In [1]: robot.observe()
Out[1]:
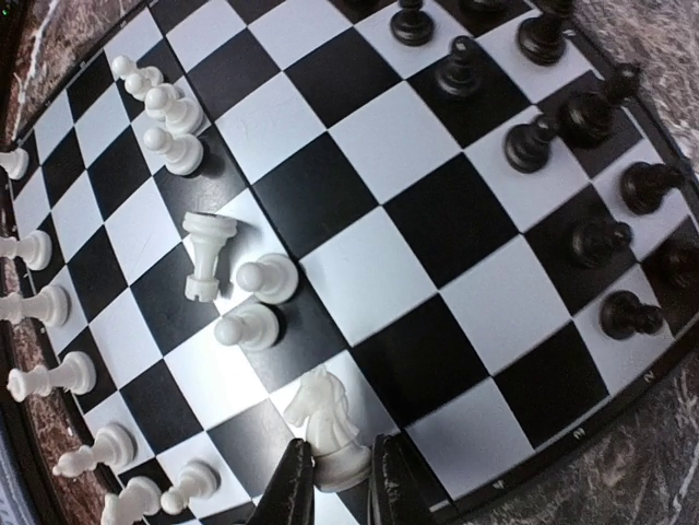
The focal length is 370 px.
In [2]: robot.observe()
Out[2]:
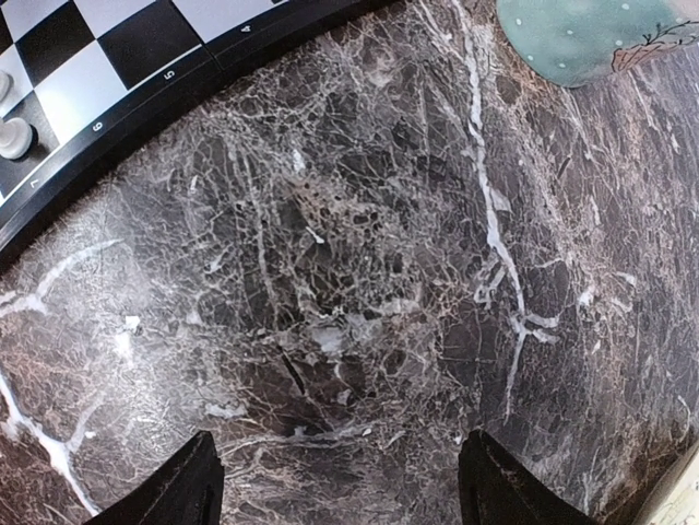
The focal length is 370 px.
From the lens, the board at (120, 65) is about 10.9 centimeters away.
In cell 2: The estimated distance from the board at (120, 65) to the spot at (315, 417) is 15.4 centimeters.
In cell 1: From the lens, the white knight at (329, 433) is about 8.7 centimeters away.
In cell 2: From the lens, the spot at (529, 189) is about 16.1 centimeters away.
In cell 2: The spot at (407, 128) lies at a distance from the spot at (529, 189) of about 6.6 centimeters.
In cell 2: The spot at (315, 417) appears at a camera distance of 14.0 centimeters.
